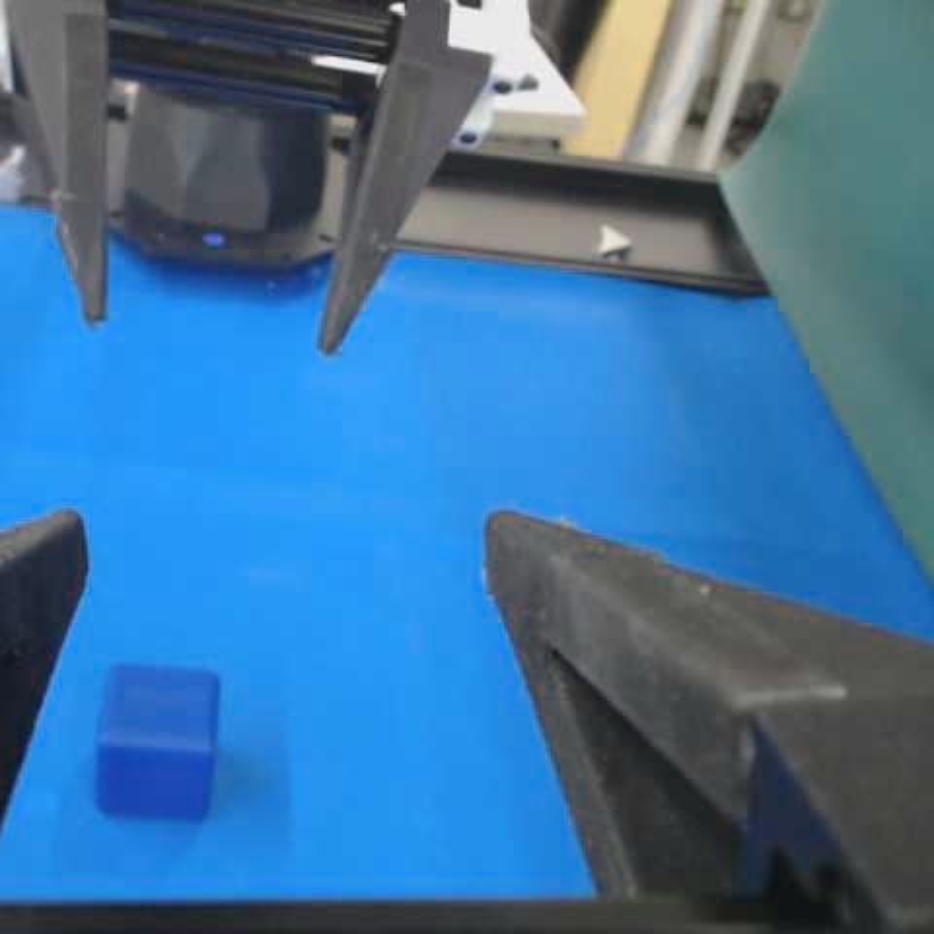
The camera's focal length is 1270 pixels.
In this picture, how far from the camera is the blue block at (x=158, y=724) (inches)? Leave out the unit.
16.7
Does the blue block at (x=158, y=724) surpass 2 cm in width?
Yes.
